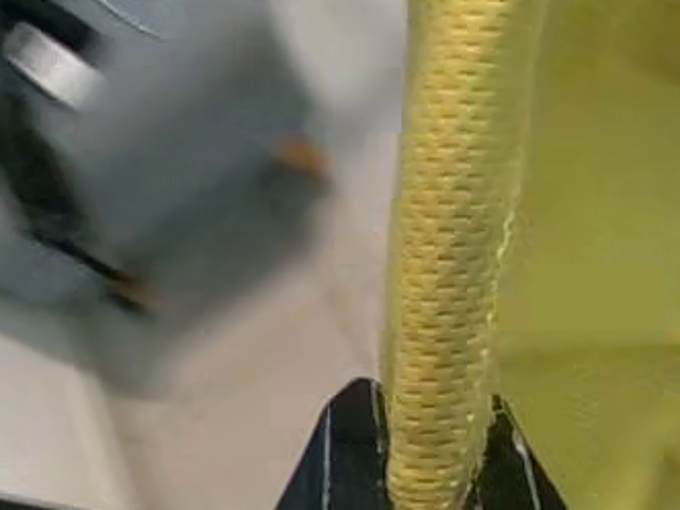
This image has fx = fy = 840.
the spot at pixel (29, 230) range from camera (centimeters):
90.2
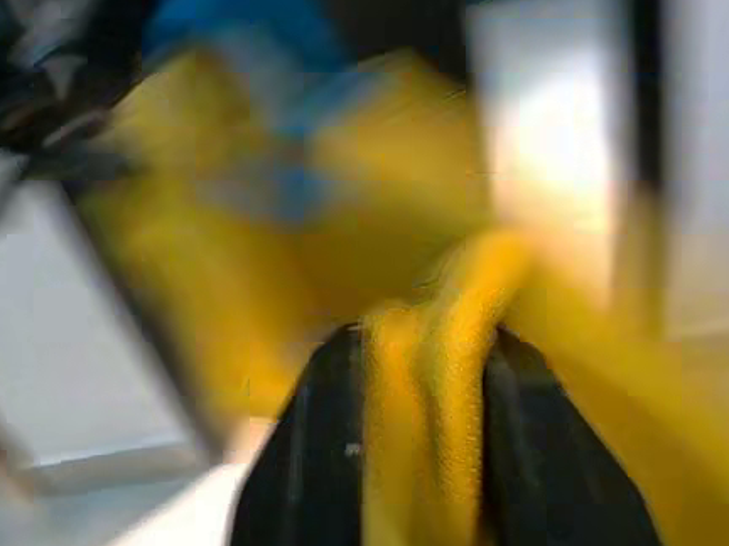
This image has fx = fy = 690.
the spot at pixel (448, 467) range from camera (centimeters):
8.4
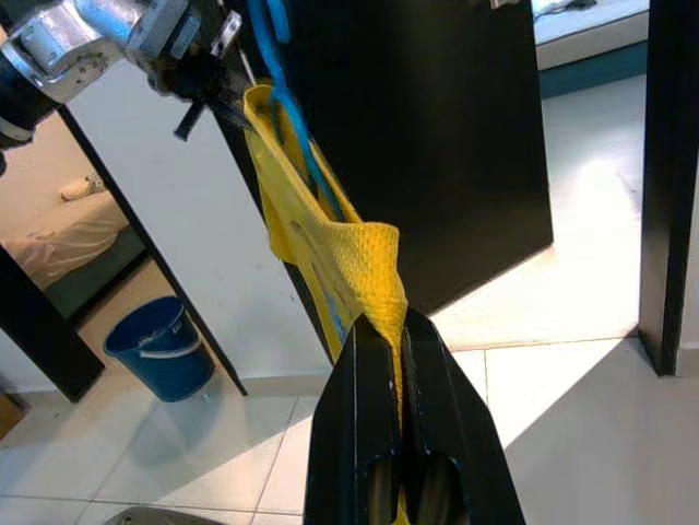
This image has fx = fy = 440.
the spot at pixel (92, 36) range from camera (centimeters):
31.3
